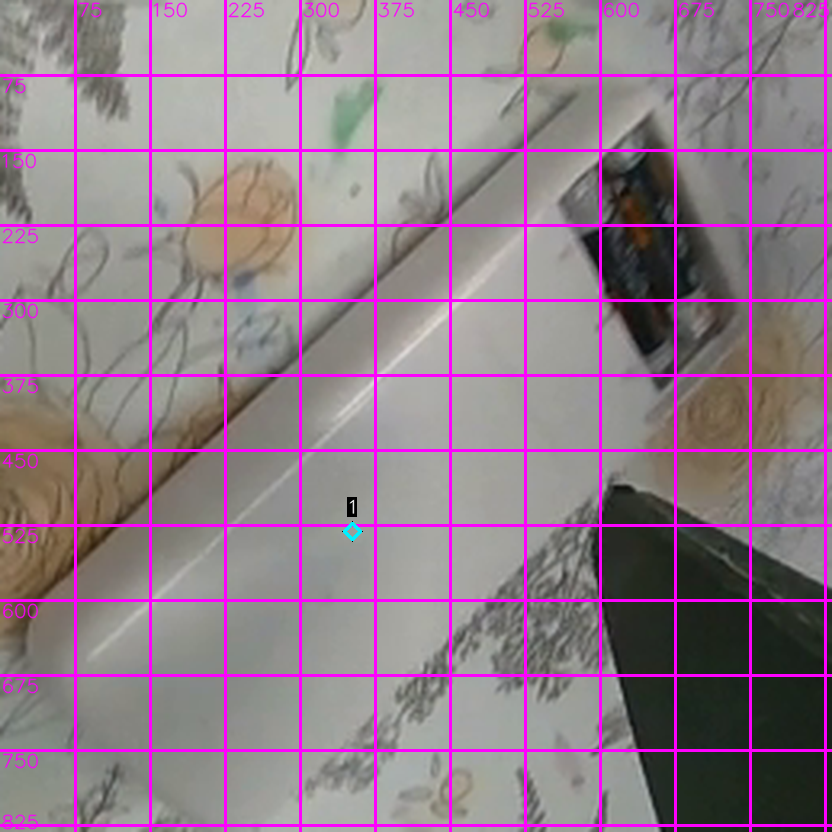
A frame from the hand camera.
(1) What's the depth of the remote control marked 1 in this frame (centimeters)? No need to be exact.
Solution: The remote control marked 1 appears at a camera distance of 19 centimeters.
